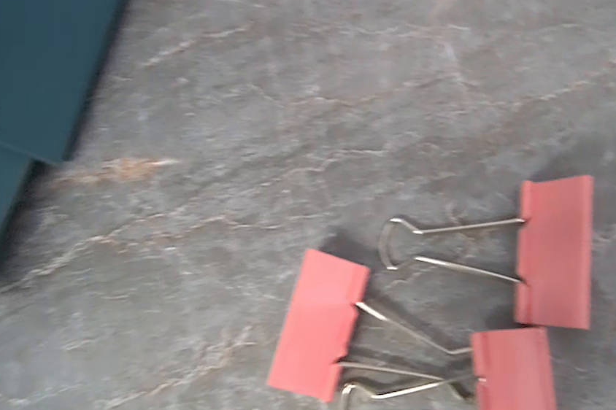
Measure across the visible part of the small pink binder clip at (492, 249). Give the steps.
Real span ≈ 8.0 cm
Edges: (378, 247), (589, 252)
Apparent span = √((589 − 378)² + (252 − 247)²) = 211 px
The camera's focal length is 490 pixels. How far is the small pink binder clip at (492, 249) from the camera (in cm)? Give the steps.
Depth = focal length × real span ÷ apparent span = 490 × 8.0 ÷ 211 = 18.6 cm
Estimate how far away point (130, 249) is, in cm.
22.4
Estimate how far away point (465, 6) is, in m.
0.212
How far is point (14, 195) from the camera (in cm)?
21.1
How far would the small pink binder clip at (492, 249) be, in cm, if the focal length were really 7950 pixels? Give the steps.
Depth = focal length × real span ÷ apparent span = 7950 × 8.0 ÷ 211 = 301.4 cm
